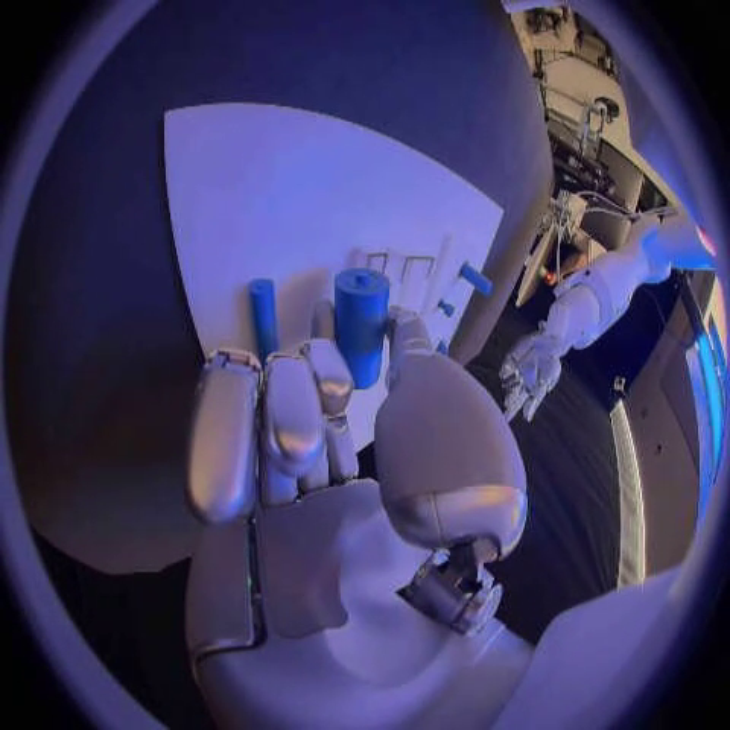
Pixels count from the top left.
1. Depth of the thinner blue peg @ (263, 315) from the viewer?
4.1 in
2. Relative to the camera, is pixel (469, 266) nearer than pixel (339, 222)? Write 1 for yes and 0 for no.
0
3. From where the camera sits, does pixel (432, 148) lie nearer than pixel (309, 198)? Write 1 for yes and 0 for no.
0
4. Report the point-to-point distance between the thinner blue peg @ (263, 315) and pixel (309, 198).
2.3 in
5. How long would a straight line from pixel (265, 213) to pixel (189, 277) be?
1.9 in
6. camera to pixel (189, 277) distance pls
3.1 in
